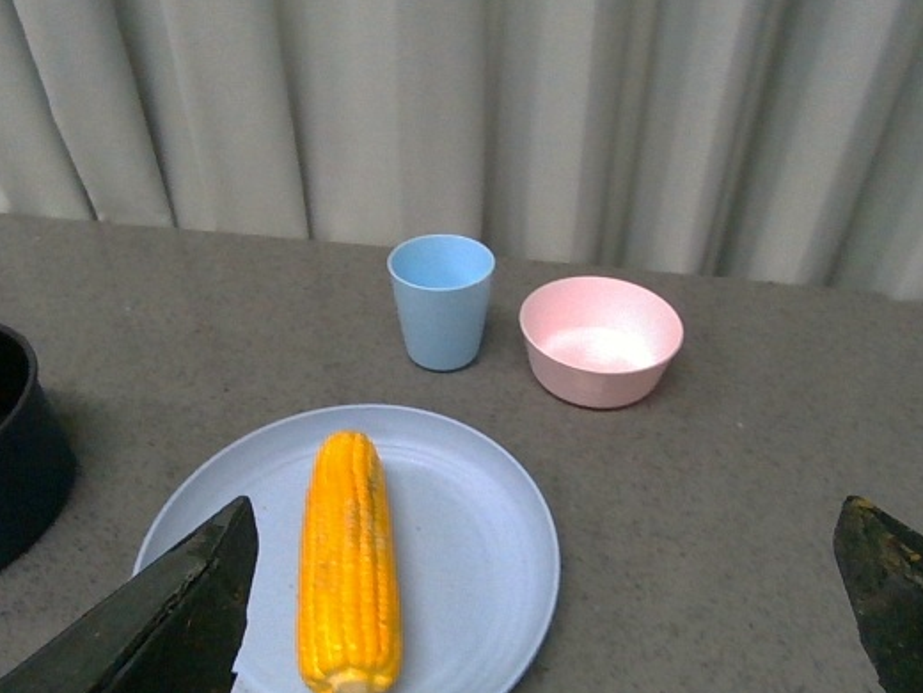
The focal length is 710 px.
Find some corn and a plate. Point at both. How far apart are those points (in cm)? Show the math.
Corn: pixel (348, 628), depth ≈ 31.8 cm
Plate: pixel (474, 526), depth ≈ 41.9 cm
Difference across the image ≈ 6.1 cm
Depth difference = 41.9 − 31.8 = 10.1 cm
Total distance = √(difference across the image² + depth difference²) = √(6.1² + 10.1²) = 11.8 cm
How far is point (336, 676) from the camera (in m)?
0.311
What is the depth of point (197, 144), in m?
0.642
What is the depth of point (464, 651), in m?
0.356
